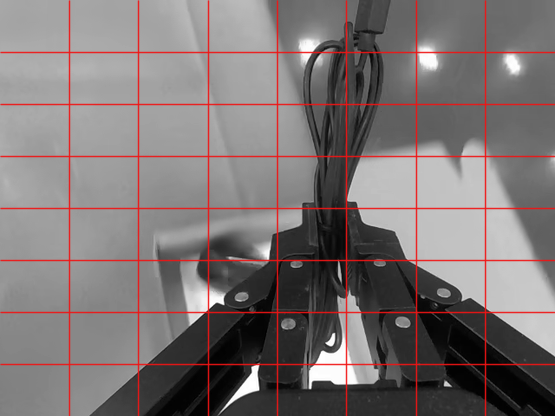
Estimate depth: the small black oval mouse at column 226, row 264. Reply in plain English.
The distance from the camera to the small black oval mouse at column 226, row 264 is 35.2cm.

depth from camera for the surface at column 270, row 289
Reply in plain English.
The distance between the lens and the surface at column 270, row 289 is 10.4cm.

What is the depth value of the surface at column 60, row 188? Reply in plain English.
The surface at column 60, row 188 lies at roughly 34.2cm from the camera.

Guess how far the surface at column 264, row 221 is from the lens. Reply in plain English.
In camera coordinates, the surface at column 264, row 221 has a depth of 37.6cm.

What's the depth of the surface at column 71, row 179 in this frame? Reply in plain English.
In this image, the depth of the surface at column 71, row 179 is roughly 34.8cm.

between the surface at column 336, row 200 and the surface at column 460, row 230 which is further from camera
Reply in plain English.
Between the surface at column 336, row 200 and the surface at column 460, row 230, the object deeper in the scene is the surface at column 460, row 230.

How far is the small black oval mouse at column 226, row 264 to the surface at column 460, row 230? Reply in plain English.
The actual distance between the small black oval mouse at column 226, row 264 and the surface at column 460, row 230 is close to 23.0cm.

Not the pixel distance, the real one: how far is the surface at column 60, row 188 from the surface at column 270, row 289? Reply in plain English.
Between the surface at column 60, row 188 and the surface at column 270, row 289, the distance is 30.5cm.

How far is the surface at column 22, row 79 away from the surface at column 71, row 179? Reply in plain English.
Taking depth into account, the surface at column 22, row 79 and the surface at column 71, row 179 are 10.8cm apart.

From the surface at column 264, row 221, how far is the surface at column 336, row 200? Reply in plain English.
distance from the surface at column 264, row 221 to the surface at column 336, row 200 is roughly 23.7cm

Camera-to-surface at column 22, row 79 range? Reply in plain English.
From the viewpoint of this photo, the surface at column 22, row 79 is 36.4cm away.

